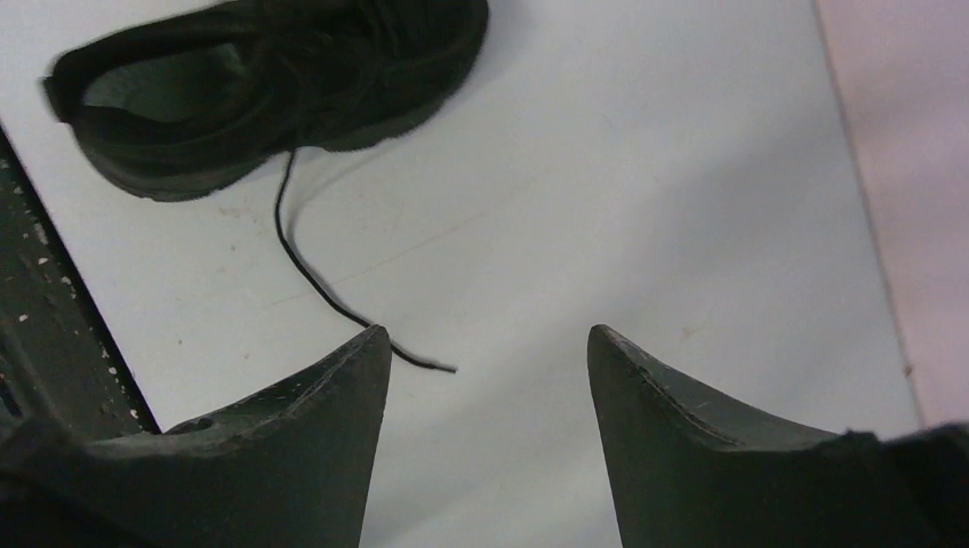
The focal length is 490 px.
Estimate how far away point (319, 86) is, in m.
0.293
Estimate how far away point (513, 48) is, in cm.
41.5
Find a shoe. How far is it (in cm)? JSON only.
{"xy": [274, 69], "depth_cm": 26.9}
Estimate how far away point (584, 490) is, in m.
0.450
